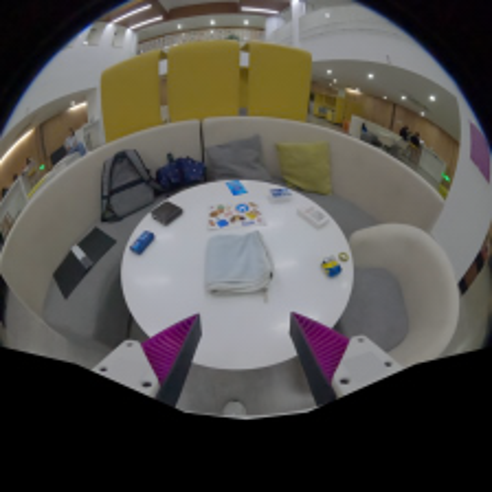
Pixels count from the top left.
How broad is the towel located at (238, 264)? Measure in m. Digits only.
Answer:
0.188
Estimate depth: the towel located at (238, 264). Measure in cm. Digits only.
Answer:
55.8
